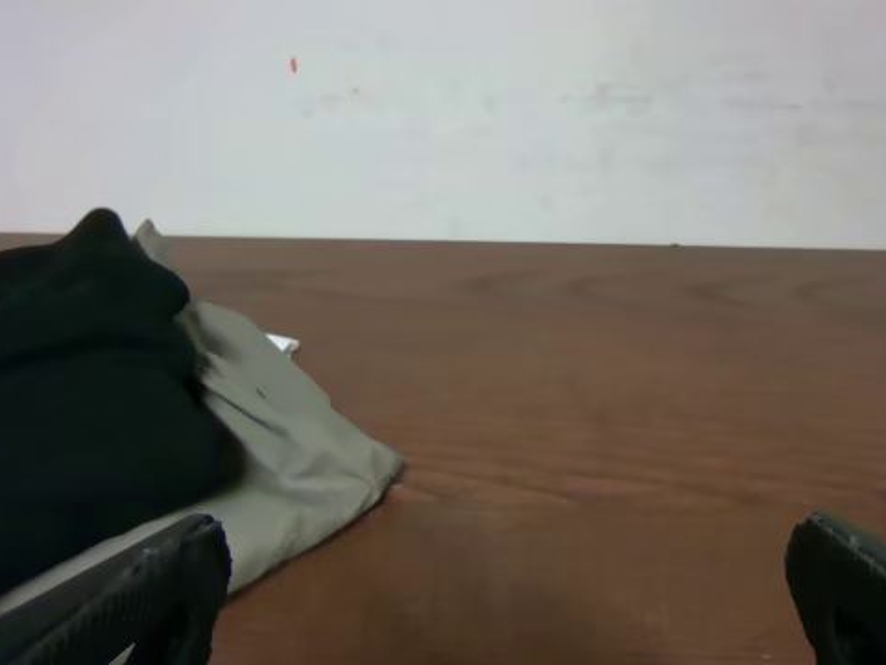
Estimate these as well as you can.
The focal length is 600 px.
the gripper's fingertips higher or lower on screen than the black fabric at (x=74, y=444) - lower
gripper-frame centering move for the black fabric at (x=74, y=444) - 17.6 cm left, 7.4 cm down
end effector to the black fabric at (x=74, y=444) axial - 12.5 cm
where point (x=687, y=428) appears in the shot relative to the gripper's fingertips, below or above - above
